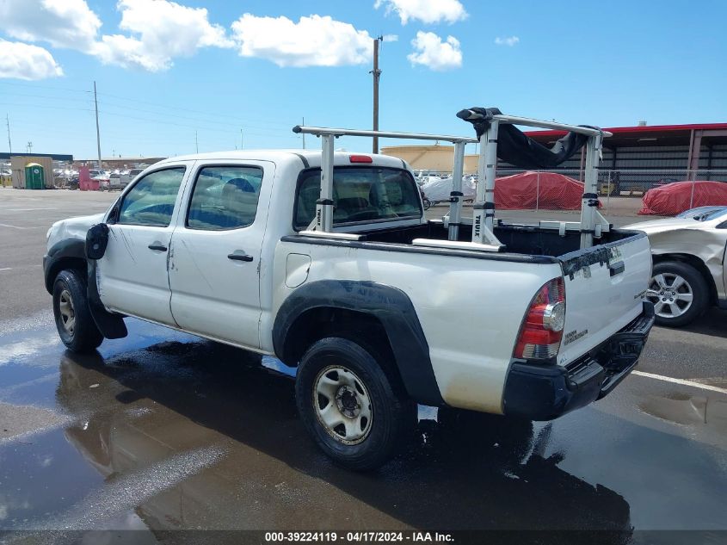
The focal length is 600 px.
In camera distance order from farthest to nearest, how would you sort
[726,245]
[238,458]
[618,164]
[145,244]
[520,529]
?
[618,164] → [726,245] → [145,244] → [238,458] → [520,529]

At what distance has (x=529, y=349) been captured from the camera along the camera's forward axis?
2953mm

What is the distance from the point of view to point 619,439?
13.6 ft

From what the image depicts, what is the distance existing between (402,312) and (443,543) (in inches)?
46.3

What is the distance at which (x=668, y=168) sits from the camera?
4312 cm

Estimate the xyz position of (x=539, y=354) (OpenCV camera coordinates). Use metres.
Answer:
(0.86, 0.40, 2.96)

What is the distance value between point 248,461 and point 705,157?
4594 cm

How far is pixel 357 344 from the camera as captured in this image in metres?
3.51

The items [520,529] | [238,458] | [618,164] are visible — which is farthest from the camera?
[618,164]

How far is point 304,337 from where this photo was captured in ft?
12.9

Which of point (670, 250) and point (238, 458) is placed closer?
point (238, 458)

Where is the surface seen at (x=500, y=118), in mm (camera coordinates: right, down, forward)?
(759, -854, 3342)

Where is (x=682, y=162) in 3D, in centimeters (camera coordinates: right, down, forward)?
(2275, -785, 4294)

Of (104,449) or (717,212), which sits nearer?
(104,449)

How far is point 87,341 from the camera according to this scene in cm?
575

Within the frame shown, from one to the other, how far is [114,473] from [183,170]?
7.49 ft

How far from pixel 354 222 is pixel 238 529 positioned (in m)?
2.36

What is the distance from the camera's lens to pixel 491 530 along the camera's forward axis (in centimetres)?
311

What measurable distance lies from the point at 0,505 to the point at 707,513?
152 inches

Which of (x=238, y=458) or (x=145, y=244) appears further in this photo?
(x=145, y=244)

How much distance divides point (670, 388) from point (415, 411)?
2.82 meters

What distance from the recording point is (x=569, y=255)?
313cm

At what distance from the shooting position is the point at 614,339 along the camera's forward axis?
12.1 feet
